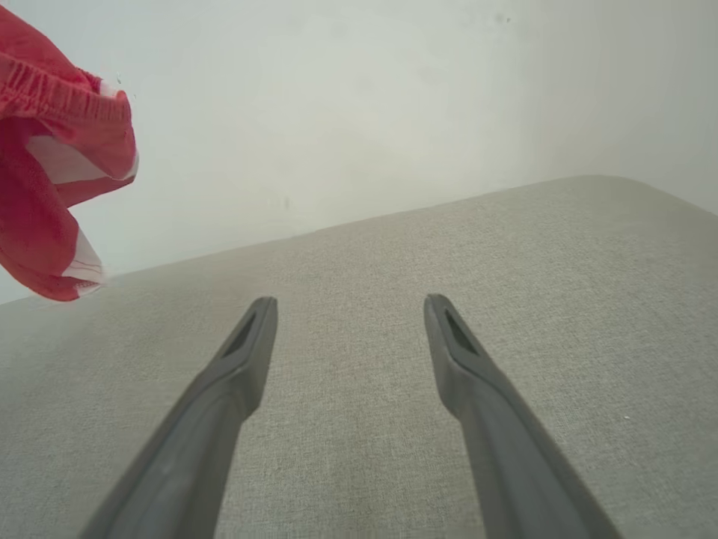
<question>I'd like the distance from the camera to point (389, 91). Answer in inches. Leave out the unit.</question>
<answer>23</answer>
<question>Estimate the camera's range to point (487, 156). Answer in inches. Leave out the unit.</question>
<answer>25</answer>
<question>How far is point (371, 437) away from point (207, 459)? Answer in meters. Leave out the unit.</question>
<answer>0.17</answer>
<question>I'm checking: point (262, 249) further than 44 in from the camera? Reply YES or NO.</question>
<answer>NO.</answer>
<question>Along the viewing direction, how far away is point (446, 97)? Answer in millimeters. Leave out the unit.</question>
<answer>583</answer>
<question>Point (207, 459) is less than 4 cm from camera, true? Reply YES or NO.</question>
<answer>NO.</answer>
